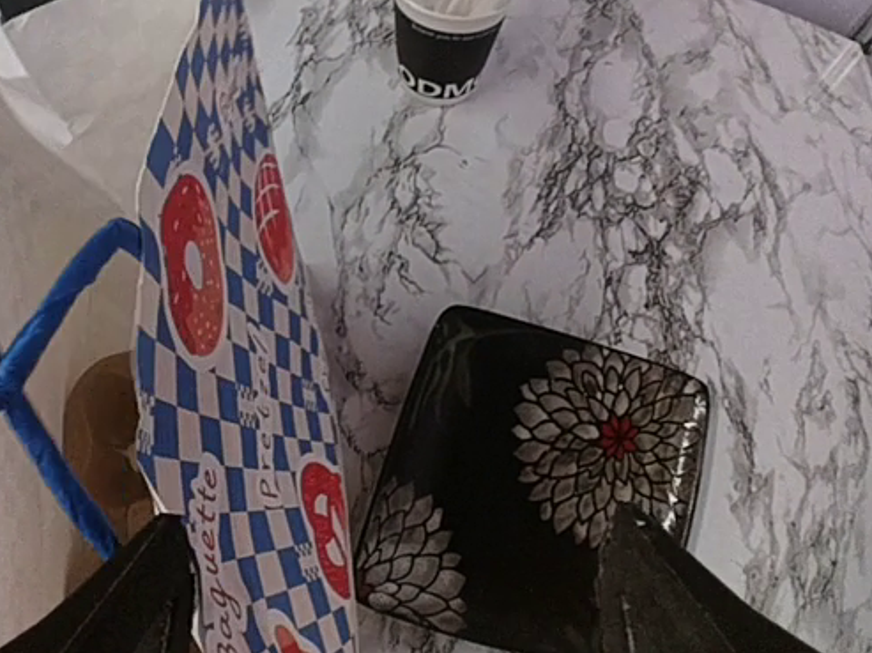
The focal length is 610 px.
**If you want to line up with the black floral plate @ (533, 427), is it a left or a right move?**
Right.

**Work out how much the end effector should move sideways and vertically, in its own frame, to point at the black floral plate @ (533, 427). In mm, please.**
88 mm right; 171 mm down.

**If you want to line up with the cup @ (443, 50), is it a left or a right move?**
Right.

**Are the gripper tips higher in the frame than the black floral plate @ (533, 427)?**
No.

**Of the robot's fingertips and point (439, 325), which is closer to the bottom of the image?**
The robot's fingertips.

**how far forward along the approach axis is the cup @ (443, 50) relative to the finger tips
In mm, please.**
355 mm.

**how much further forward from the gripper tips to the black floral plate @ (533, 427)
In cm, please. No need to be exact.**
21 cm.

